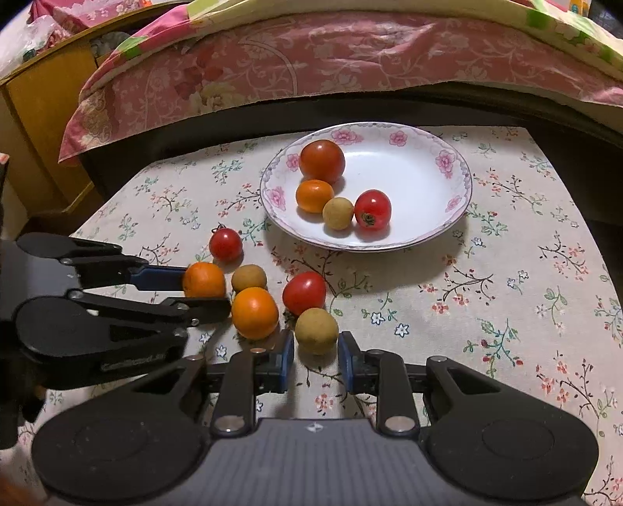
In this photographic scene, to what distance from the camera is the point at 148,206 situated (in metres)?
0.309

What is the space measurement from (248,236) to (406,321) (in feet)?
0.488

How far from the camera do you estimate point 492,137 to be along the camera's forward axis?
272mm

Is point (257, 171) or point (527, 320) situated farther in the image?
point (257, 171)

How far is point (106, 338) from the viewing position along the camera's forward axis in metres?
0.098

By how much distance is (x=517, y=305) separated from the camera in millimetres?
166

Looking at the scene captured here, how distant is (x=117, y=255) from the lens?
16.4 centimetres

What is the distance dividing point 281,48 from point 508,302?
34.3cm

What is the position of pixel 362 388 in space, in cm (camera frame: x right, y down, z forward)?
(1.7, 4.3, 9.9)

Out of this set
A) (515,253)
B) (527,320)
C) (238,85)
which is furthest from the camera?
(238,85)

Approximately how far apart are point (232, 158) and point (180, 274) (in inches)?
8.00

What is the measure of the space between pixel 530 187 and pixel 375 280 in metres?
0.199

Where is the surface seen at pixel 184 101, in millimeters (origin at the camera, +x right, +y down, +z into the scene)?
(-179, -232, 321)

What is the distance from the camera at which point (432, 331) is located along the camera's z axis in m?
0.170

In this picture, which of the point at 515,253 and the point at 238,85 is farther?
the point at 238,85

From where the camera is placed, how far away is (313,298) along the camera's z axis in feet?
0.586

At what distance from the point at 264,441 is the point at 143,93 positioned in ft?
1.559

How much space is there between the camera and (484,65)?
22.4 cm

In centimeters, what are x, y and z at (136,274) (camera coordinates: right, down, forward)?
(-11.8, 0.3, 16.6)

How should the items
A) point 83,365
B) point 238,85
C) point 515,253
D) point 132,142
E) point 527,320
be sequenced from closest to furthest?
point 83,365 → point 527,320 → point 515,253 → point 238,85 → point 132,142

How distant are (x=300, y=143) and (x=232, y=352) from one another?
0.677ft

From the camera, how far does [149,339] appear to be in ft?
0.384

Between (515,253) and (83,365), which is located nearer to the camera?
(83,365)
